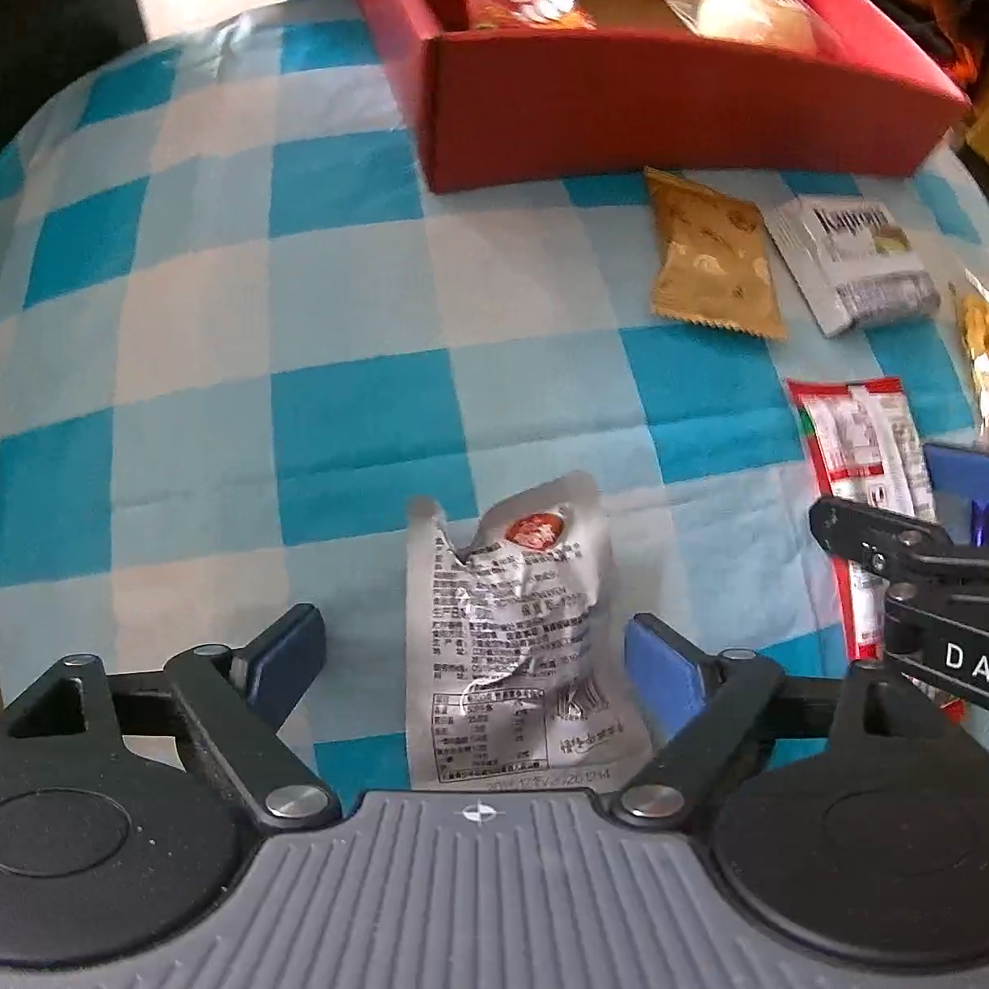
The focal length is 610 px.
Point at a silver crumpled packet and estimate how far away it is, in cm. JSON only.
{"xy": [508, 633], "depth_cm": 14.5}
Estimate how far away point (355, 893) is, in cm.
4.8
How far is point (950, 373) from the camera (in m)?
0.209
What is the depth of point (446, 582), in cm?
15.1
